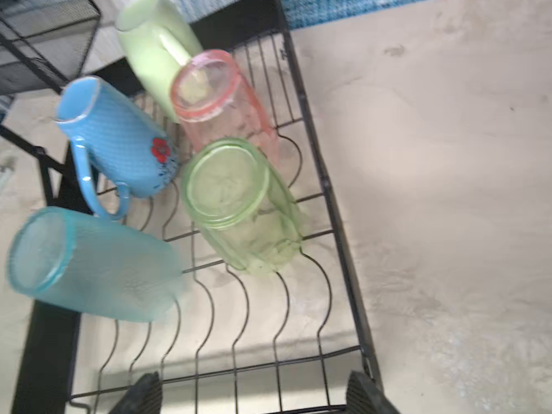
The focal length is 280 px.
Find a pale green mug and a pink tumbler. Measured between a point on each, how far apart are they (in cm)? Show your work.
Pale green mug: pixel (159, 40), depth ≈ 27.6 cm
Pink tumbler: pixel (220, 109), depth ≈ 22.6 cm
Offset across the image ≈ 10.7 cm
Depth offset = 27.6 - 22.6 = 5.0 cm
Straight-line distance = √(offset across the image² + depth offset²) = √(10.7² + 5.0²) = 11.8 cm
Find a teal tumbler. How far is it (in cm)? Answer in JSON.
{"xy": [84, 263], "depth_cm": 19.8}
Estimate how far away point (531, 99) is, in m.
0.253
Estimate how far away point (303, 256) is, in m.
0.263
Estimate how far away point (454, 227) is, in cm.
23.7
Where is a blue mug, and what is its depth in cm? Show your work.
Location: (117, 140)
Edges: (75, 165), (146, 114)
Apparent size = √((146 - 75)² + (165 - 114)²) = 87 px
Real size ≈ 8.3 cm
Distance from the camera = focal length · real size / apparent size = 280 · 8.3 / 87 = 26.7 cm
